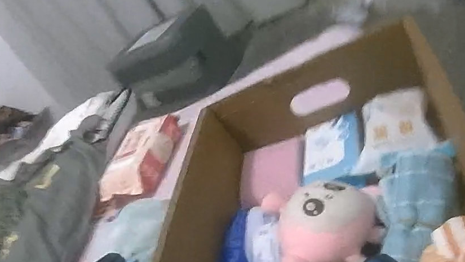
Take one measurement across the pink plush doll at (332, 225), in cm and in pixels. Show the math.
Actual size ~ 8.9 cm
Endpoints: (279, 239), (375, 214)
Size in pixels = sqrt((375 - 279)**2 + (239 - 214)**2) = 99 px
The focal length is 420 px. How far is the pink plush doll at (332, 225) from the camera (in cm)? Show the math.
Distance = focal length * actual size / size in pixels = 420 * 8.9 / 99 = 37.8 cm
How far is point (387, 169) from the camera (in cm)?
39.6
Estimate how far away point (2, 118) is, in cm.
267.5
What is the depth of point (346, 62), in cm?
47.6
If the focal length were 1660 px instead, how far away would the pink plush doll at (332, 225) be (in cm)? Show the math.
Distance = focal length * actual size / size in pixels = 1660 * 8.9 / 99 = 149.2 cm
